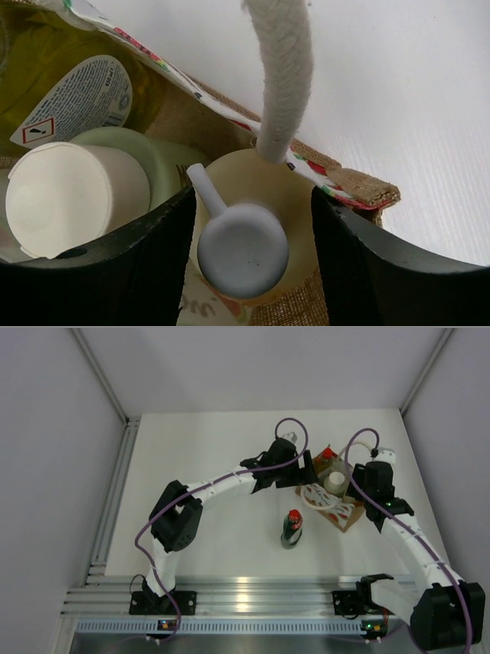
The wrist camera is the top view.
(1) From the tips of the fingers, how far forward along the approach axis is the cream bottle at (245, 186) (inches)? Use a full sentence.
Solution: The fingertips would draw even with the cream bottle at (245, 186) after a forward move of 0.3 inches.
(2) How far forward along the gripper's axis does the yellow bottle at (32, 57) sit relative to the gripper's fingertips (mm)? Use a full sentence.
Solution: To be level with the yellow bottle at (32, 57), the gripper must still advance 43 millimeters.
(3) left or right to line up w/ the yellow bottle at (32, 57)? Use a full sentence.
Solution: To reach the yellow bottle at (32, 57), the hand has to go left.
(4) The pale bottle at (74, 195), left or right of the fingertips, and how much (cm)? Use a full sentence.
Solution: The left/right displacement of the pale bottle at (74, 195) relative to the tool tip is 7.0 centimeters to the left.
